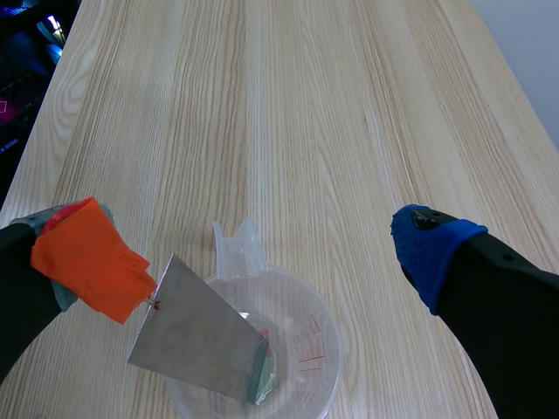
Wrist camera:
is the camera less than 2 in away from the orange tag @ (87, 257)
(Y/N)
N.

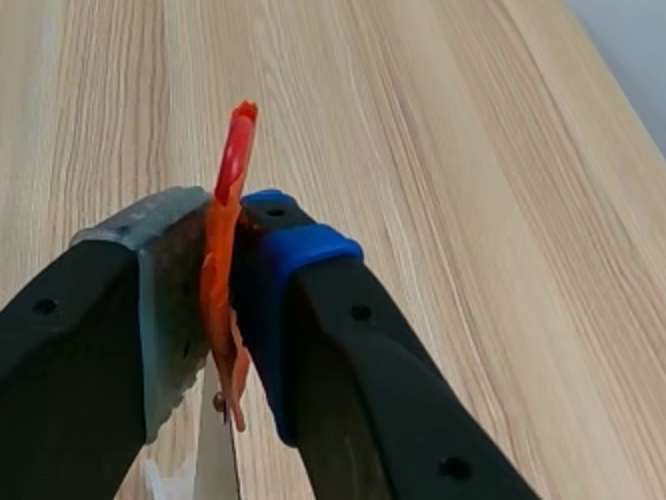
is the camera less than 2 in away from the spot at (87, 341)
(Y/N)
N.

